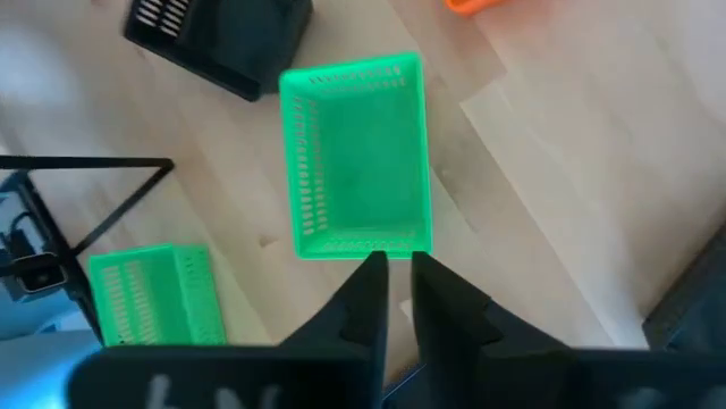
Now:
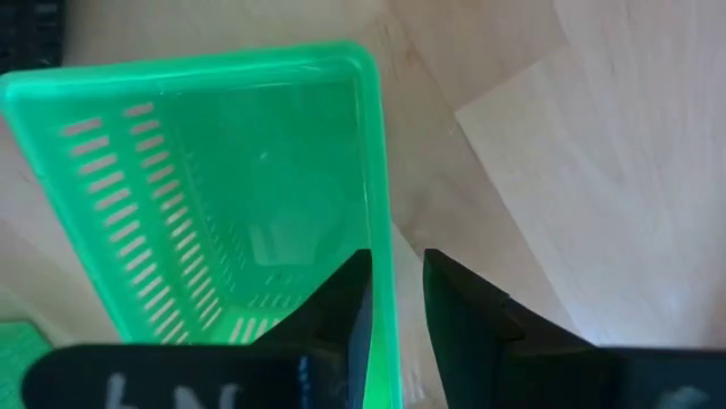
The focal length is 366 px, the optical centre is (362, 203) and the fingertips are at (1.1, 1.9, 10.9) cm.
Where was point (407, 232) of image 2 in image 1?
[438, 171]
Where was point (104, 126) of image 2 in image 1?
[305, 103]
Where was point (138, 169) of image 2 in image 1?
[310, 139]
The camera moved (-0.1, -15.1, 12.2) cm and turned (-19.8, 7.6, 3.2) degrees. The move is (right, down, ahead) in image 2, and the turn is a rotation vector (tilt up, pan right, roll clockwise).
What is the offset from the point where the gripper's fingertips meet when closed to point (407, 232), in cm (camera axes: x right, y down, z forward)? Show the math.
Match in image 1: (438, 171)
Lens distortion: small
With the camera's turn undone = (438, 171) rotated by (19.8, -7.6, -3.2) degrees = (387, 32)
Shift in y = 32 - 232 = -200 px
Pixels from centre = 32 - 203 = -171 px
Depth = (focal length * move down - pixels from centre * move ahead) / shift = (366 * (-15.1) - (-171) * 12.2) / (-200) = (-5526.6 - (-2086.2)) / (-200) = -3440.4 / (-200) = 17.2 cm
Right of the camera = (x - centre x) * depth / focal length = (407 - 362) * 17.2 / 366 = 2.1 cm
Down from the camera = (y - centre y) * depth / focal length = (232 - 203) * 17.2 / 366 = 1.4 cm
Offset = (right, down, depth) - fingertips = (2.1, 1.4, 17.2) - (1.1, 1.9, 10.9) = (1.0, -0.5, 6.3) cm
Is that point where the fingertips would close? no
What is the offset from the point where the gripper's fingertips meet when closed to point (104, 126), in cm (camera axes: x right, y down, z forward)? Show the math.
Match in image 1: (305, 103)
Lens distortion: small
With the camera's turn undone = (305, 103) rotated by (19.8, -7.6, -3.2) degrees = (227, -55)
Shift in y = -55 - 126 = -181 px
Pixels from centre = -55 - 203 = -258 px
Depth = (focal length * move down - pixels from centre * move ahead) / shift = (366 * (-15.1) - (-258) * 12.2) / (-181) = (-5526.6 - (-3147.6)) / (-181) = -2379 / (-181) = 13.1 cm
Right of the camera = (x - centre x) * depth / focal length = (104 - 362) * 13.1 / 366 = -9.2 cm
Down from the camera = (y - centre y) * depth / focal length = (126 - 203) * 13.1 / 366 = -2.8 cm
Offset = (right, down, depth) - fingertips = (-9.2, -2.8, 13.1) - (1.1, 1.9, 10.9) = (-10.3, -4.7, 2.2) cm
Is that point where the fingertips would close? no
